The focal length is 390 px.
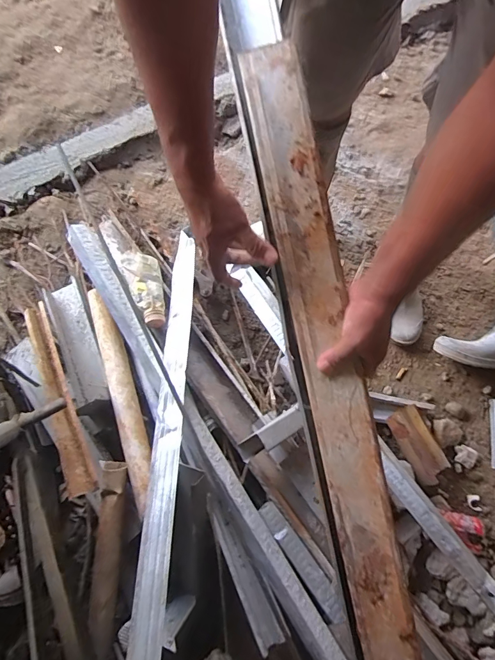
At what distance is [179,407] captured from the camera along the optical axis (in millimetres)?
653

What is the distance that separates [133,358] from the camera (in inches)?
29.87

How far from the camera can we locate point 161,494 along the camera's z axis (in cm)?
56.6

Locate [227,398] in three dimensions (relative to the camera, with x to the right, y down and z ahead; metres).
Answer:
(-0.040, 0.140, 0.792)

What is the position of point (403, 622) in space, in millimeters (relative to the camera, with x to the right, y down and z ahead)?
(204, 381, 503)

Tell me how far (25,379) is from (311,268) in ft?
2.252

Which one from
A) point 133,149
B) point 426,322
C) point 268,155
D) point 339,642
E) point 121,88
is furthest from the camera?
point 121,88

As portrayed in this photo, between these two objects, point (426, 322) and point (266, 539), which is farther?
point (426, 322)

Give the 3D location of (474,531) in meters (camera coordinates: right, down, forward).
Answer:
(0.462, 0.409, 0.785)

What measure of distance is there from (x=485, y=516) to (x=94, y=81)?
5.230 feet

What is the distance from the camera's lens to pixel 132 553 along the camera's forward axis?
0.753 m

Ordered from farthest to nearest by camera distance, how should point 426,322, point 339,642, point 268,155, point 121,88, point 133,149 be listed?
1. point 121,88
2. point 133,149
3. point 426,322
4. point 339,642
5. point 268,155

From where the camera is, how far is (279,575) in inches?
25.58

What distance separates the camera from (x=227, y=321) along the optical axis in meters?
0.957

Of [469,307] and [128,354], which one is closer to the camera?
[128,354]

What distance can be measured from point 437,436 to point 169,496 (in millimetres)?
597

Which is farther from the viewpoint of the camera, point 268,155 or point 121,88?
point 121,88

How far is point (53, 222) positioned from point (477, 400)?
1131mm

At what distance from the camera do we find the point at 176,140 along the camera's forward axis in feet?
1.277

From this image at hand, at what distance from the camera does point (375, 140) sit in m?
1.116

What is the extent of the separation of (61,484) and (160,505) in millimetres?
402

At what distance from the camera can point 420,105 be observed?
3.629 feet

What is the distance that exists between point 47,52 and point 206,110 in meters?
1.230
